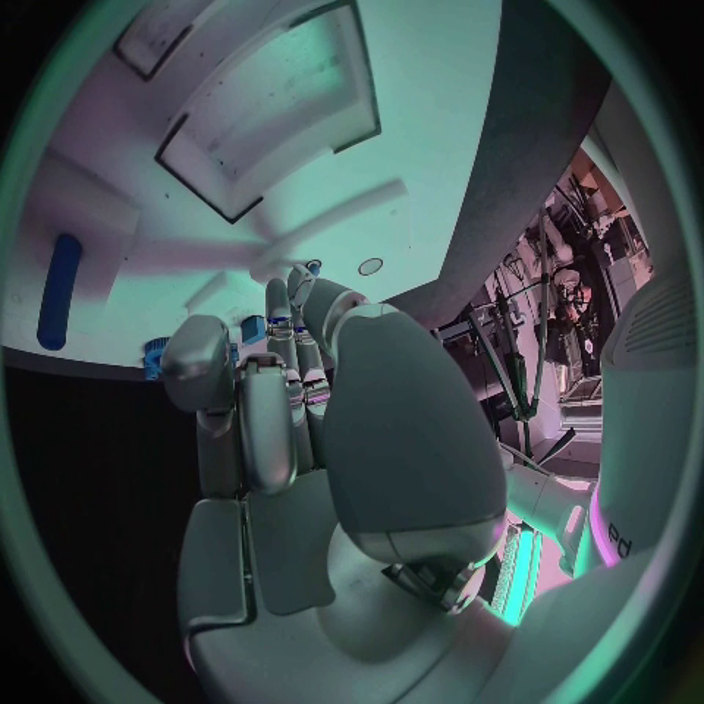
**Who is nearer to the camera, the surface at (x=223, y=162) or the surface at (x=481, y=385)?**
surface at (x=223, y=162)

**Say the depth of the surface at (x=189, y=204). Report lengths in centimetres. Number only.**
6.8

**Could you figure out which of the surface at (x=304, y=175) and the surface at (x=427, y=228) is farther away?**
surface at (x=427, y=228)

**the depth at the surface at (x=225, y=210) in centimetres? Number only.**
6.4

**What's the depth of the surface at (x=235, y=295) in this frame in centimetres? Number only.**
14.4

